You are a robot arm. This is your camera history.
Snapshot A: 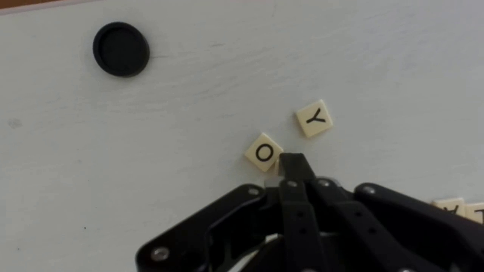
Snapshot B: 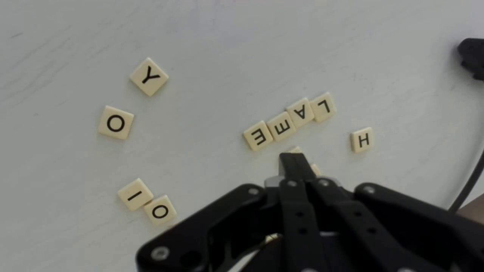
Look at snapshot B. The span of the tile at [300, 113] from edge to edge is 0.019 meters.
